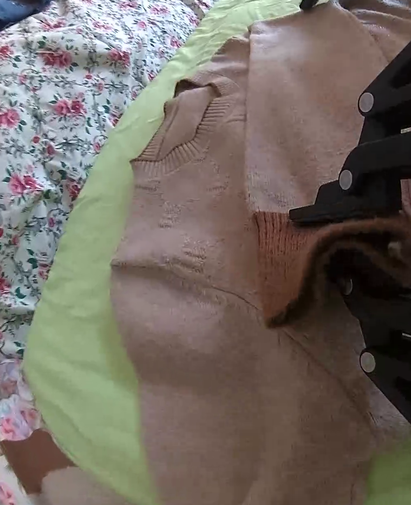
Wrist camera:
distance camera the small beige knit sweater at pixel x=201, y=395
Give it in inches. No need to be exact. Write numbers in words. five inches
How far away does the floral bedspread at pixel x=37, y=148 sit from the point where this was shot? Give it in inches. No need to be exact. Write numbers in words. twelve inches
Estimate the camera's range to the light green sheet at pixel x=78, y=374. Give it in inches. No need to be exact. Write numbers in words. eight inches
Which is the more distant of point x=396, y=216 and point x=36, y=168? point x=36, y=168
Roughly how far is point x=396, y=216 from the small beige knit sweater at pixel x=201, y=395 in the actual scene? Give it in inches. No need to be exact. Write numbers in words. five inches
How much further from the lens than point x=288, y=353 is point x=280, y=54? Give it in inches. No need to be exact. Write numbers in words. four inches
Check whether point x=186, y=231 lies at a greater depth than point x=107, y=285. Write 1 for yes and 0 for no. 0
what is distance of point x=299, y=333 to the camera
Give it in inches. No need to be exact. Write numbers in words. five inches
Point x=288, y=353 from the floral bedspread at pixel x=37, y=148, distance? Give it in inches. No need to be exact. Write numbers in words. sixteen inches
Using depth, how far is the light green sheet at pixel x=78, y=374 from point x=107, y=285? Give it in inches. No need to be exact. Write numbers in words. four inches
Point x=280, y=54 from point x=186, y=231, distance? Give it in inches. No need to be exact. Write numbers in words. nine inches
